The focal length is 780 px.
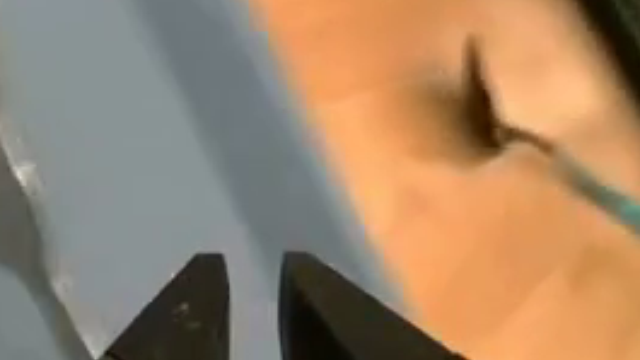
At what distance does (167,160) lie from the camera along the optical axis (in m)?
0.198

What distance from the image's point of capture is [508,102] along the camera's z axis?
0.387m

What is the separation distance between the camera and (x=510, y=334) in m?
0.298

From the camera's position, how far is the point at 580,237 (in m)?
0.383

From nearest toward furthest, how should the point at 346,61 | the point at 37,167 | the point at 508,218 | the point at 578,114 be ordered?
the point at 37,167, the point at 346,61, the point at 508,218, the point at 578,114

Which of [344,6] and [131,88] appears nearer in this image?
[131,88]

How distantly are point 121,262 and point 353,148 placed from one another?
0.115 meters

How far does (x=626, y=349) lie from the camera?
0.369 m

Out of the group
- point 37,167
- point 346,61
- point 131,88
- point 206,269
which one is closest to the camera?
point 206,269

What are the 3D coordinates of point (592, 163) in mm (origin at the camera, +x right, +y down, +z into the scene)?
(138, -9, 435)

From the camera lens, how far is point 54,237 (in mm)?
163

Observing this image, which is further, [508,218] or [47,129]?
[508,218]

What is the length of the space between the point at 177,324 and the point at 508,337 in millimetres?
233

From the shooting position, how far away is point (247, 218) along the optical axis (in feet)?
0.686

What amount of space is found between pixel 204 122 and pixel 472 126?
165 millimetres

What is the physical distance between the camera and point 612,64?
21.40 inches

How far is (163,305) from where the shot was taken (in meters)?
0.086

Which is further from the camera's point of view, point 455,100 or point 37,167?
point 455,100

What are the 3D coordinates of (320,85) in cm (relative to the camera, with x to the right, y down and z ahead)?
(-0.1, -3.2, 27.1)

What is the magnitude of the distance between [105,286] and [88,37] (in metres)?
0.067

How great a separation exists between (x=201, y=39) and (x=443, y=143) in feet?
0.450

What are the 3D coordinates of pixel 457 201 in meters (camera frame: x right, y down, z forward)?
(0.050, 0.008, 0.311)

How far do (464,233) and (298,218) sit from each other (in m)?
0.111
